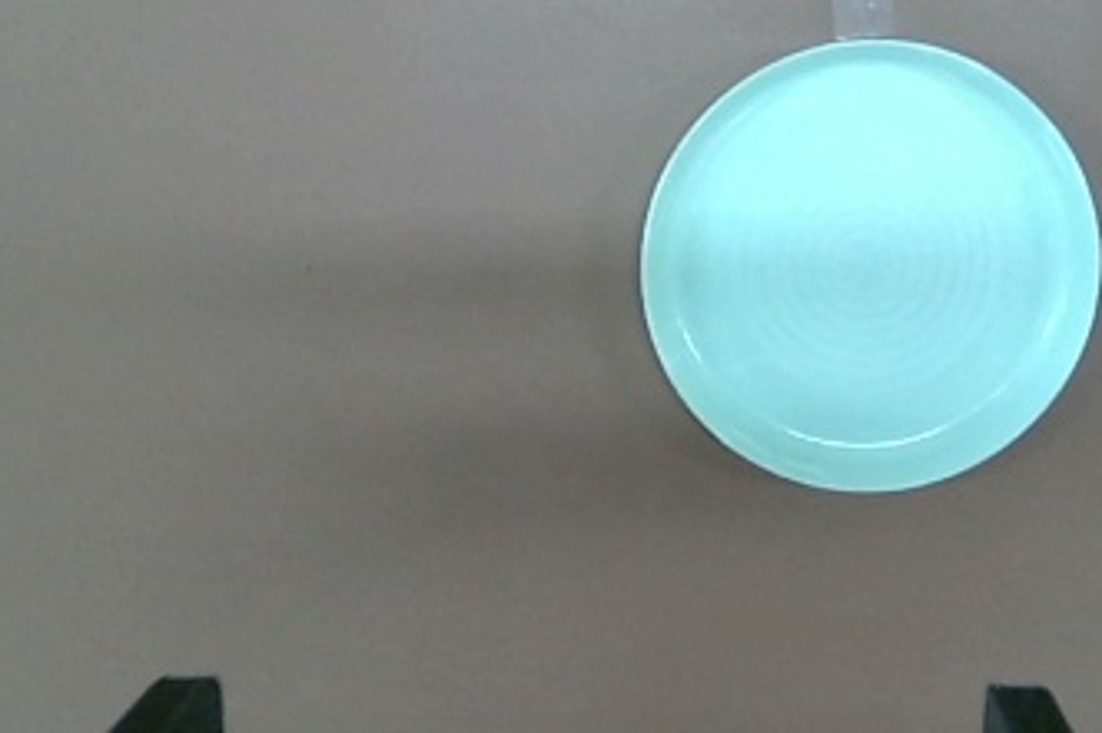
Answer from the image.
- Estimate how far from the lens the green plate is.
- 53 cm
- Would a ruler show the green plate as wider than 40 cm? Reply YES or NO.
- NO
